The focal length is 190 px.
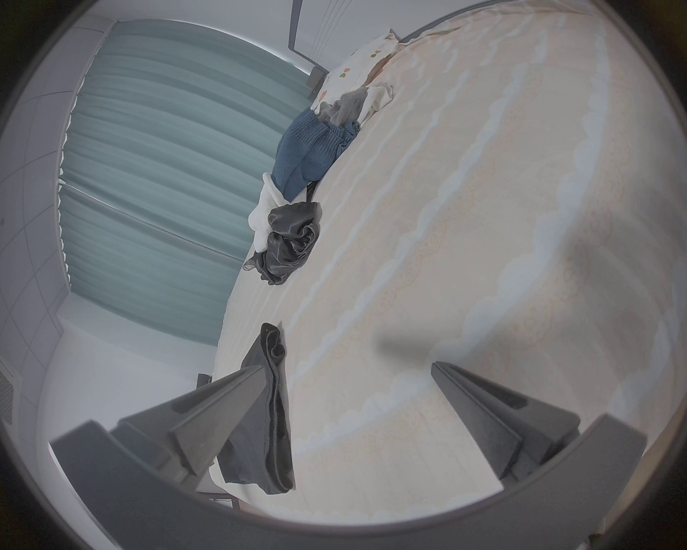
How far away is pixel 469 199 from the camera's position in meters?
0.10

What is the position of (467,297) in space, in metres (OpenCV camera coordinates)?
(0.067, 0.012, 0.088)

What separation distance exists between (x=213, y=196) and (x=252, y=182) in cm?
35.5

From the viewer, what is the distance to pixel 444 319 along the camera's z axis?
94mm

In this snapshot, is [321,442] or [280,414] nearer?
[321,442]

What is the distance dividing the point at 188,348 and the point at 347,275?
9.890 feet

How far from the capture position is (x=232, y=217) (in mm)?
1454

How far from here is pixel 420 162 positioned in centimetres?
15.0

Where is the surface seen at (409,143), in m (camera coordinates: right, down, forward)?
(0.074, -0.145, 0.172)

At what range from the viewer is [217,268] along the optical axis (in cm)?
167.4

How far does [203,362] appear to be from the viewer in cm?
204.8

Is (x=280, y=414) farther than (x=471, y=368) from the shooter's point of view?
Yes

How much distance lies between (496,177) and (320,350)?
0.20 m

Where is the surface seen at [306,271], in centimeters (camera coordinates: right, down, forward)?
(-5.4, -0.6, 27.4)

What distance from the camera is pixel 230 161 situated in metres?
1.18

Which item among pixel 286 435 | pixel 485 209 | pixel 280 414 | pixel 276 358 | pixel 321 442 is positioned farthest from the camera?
pixel 276 358

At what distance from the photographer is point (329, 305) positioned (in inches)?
7.63

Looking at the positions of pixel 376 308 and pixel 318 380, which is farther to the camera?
pixel 318 380

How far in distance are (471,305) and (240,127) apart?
1703 mm

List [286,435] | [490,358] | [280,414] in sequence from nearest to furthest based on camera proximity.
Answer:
[490,358]
[286,435]
[280,414]

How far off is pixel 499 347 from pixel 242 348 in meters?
0.58

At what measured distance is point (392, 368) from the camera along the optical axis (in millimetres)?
109
